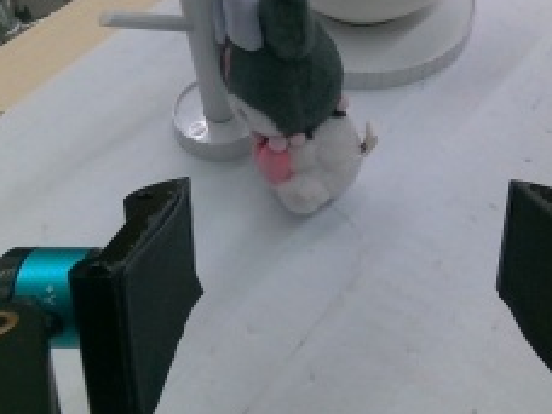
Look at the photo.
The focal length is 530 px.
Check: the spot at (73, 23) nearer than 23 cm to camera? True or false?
false
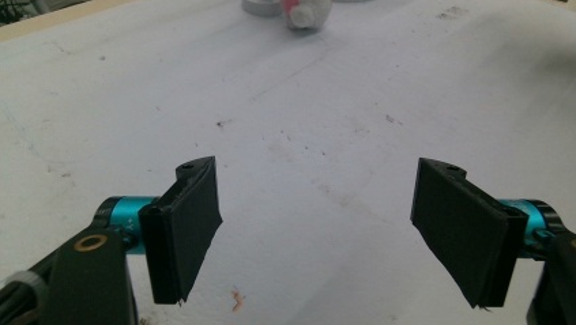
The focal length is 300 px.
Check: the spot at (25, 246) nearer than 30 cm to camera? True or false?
true
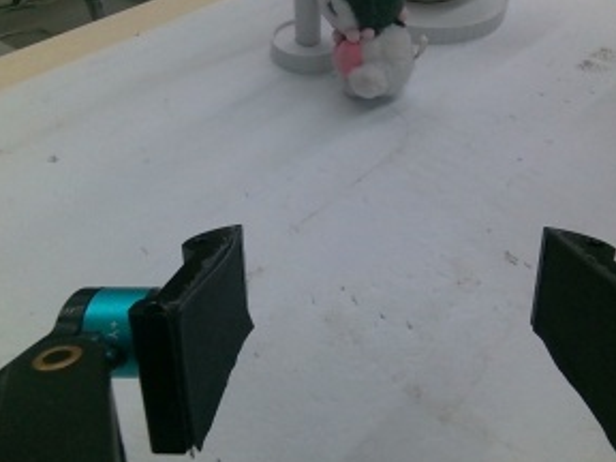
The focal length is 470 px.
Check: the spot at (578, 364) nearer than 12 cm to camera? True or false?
true
